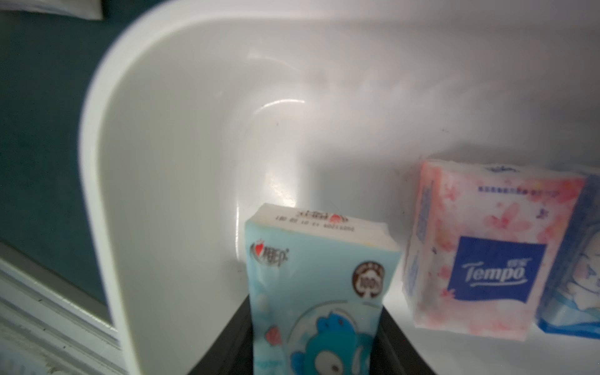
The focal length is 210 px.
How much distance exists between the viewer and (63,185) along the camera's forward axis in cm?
14.6

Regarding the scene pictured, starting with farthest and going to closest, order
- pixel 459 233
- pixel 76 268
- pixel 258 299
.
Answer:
pixel 76 268 > pixel 459 233 > pixel 258 299

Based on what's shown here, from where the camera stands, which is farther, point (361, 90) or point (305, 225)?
point (361, 90)

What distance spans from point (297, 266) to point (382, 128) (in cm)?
7.8

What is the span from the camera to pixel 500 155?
0.105 meters

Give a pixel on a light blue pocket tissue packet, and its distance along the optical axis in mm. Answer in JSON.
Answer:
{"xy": [312, 269], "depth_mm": 63}

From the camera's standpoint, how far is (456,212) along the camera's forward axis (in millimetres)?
88

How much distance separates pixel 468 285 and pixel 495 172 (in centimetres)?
4.8

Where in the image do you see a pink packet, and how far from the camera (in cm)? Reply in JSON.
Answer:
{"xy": [486, 252], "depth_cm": 9.0}

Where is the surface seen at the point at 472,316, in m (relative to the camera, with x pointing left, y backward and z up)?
(-0.080, -0.099, -0.058)

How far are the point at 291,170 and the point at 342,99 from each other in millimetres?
44

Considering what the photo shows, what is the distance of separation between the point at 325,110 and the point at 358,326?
3.42 inches

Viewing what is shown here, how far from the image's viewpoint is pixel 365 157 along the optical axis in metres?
0.113

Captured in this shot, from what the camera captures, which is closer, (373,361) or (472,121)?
(373,361)

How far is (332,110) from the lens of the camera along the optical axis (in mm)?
107

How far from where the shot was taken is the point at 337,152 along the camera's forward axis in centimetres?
11.3

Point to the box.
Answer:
(162, 162)

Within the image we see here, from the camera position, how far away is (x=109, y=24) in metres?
0.115

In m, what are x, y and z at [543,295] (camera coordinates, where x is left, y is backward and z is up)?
(-0.112, -0.097, -0.048)

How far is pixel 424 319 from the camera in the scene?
10.3cm
